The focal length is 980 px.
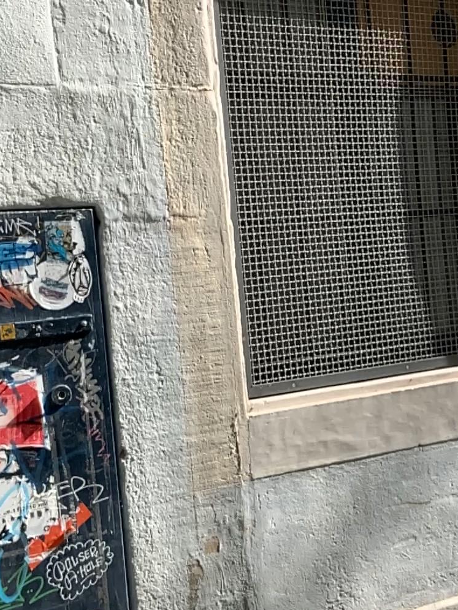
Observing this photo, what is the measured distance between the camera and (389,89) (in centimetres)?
278

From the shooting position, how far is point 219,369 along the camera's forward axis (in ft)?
7.66

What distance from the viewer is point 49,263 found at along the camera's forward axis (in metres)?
2.14

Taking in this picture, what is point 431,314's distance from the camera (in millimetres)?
2750

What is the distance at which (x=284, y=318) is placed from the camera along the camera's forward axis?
8.32 feet

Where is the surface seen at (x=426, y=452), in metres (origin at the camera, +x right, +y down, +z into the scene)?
(0.53, 0.40, 2.63)

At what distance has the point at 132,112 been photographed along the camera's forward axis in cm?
224

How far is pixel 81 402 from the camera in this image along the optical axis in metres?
2.17

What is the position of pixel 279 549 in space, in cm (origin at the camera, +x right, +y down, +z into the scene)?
(12, 60, 240)

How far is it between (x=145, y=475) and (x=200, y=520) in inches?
7.2

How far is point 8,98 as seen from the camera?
83.1 inches

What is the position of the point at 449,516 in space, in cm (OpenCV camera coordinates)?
(60, 58, 266)

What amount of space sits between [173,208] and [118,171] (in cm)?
15

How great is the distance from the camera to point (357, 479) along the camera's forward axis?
2514 mm
